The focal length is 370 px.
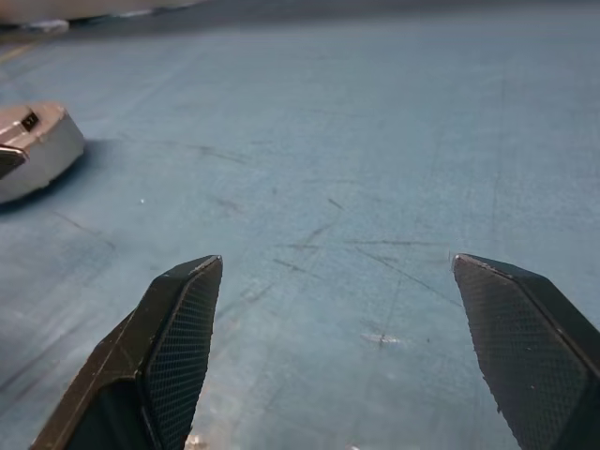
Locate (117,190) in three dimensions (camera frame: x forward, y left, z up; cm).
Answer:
(23.8, 11.5, 2.3)

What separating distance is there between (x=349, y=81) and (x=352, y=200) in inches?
5.61

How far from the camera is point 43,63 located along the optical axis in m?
0.513

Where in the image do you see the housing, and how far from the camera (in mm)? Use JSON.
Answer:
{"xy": [33, 151], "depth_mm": 235}

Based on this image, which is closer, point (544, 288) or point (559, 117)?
point (544, 288)

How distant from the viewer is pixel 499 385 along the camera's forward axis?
0.081m

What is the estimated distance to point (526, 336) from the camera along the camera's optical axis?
7.2cm

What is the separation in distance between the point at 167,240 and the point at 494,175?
0.558 ft

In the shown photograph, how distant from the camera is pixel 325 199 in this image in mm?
194

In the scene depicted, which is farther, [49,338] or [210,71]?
[210,71]

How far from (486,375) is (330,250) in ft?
0.296

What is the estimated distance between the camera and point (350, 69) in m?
0.304

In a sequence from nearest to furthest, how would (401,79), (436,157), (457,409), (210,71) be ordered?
(457,409), (436,157), (401,79), (210,71)

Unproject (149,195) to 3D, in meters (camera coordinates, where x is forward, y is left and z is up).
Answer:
(0.228, 0.090, 0.019)

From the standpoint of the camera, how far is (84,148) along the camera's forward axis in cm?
29.2

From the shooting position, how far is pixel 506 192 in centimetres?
17.4

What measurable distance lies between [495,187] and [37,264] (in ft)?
0.795

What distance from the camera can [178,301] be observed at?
0.076 m
